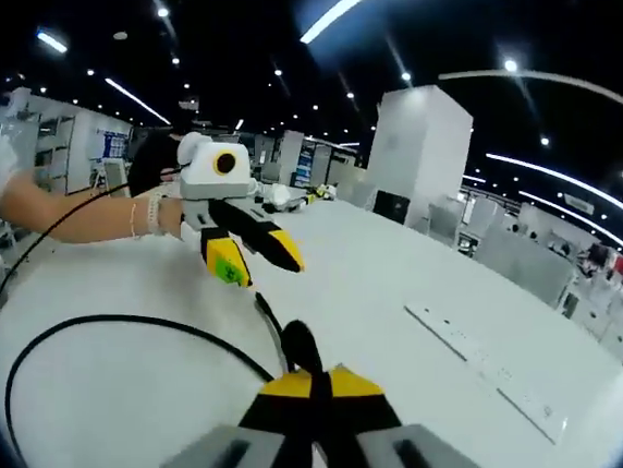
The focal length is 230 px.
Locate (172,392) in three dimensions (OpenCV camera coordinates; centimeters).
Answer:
(-9.7, 10.4, 10.7)

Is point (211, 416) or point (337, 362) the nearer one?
point (211, 416)

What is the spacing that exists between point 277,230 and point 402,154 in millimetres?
2989

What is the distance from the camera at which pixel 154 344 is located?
5.60 inches

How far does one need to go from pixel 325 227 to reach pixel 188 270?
1.456ft

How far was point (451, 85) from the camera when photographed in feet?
7.46

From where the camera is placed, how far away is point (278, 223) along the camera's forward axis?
0.61 m

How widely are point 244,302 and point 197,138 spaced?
0.19m

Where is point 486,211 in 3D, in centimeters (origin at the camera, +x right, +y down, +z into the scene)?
(170.6, -27.8, 177.3)

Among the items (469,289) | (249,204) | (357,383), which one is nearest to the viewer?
(357,383)

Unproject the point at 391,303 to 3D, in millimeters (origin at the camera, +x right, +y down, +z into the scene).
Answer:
(111, 95, 292)

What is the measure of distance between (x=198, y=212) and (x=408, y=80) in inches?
136.13

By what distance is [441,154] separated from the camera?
2540mm

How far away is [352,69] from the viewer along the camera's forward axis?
9.286 ft

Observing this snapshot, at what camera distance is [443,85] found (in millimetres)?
2341

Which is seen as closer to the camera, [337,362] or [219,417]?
[219,417]

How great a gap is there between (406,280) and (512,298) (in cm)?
34.8

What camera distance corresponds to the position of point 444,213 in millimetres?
2138

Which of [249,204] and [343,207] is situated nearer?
[249,204]

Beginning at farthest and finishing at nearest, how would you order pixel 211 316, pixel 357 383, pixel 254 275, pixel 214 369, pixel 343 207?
pixel 343 207 → pixel 254 275 → pixel 211 316 → pixel 214 369 → pixel 357 383

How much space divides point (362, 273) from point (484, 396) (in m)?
0.28

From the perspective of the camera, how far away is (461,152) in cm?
265.2

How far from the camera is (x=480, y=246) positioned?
0.81 meters
